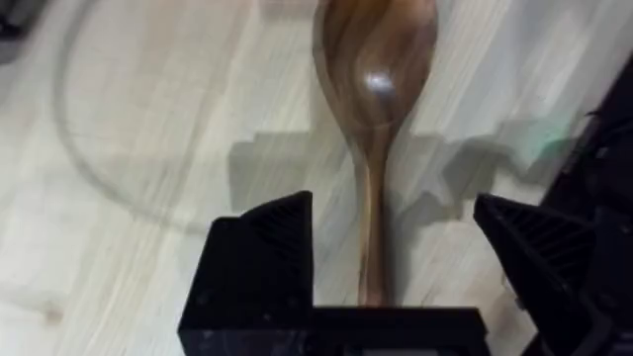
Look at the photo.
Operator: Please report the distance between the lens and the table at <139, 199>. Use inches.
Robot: 9.1
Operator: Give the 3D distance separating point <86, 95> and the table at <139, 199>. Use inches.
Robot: 2.7
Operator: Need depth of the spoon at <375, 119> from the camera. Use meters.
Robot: 0.218
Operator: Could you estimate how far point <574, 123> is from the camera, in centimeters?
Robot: 25.4
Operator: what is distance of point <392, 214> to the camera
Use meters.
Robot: 0.256
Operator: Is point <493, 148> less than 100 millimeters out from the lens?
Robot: Nope
